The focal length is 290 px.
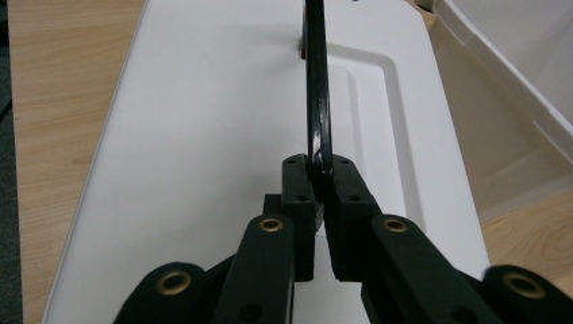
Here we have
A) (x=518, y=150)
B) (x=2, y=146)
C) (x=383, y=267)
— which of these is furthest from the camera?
(x=2, y=146)

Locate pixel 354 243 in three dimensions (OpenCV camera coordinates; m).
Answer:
(0.018, 0.021, 0.076)

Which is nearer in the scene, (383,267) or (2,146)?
(383,267)

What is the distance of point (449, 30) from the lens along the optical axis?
222mm

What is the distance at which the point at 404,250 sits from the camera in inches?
2.43

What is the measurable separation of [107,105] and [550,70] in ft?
1.60

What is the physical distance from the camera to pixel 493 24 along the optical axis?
299 millimetres

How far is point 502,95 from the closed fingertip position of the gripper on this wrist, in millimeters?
172

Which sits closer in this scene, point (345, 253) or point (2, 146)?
point (345, 253)

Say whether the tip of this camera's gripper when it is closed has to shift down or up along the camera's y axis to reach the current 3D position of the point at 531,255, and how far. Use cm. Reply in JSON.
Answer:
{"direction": "down", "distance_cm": 8.2}

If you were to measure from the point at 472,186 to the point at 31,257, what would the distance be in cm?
33.2

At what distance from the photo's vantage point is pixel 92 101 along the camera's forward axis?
26.0 cm

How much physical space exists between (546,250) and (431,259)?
324 millimetres

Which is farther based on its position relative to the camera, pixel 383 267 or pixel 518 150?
pixel 518 150

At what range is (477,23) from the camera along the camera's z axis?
0.28 metres

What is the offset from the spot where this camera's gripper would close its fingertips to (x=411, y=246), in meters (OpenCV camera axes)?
(0.017, 0.011, -0.051)

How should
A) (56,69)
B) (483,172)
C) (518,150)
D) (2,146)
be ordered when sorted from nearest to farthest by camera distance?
(518,150)
(483,172)
(56,69)
(2,146)

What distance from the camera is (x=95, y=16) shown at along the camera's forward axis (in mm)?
312

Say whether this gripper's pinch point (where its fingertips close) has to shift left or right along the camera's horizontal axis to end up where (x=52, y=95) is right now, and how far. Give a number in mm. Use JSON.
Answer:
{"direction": "left", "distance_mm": 216}

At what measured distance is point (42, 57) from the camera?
0.27 meters

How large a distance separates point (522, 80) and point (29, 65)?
1.296 feet

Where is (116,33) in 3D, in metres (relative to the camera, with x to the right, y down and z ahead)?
(-0.180, -0.137, 0.308)

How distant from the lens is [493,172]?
22.5cm

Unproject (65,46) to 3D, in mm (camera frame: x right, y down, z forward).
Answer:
(-216, -113, 284)

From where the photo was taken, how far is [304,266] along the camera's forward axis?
0.248 feet

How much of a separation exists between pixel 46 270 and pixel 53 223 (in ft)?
0.11

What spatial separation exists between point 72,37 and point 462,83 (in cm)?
36.4
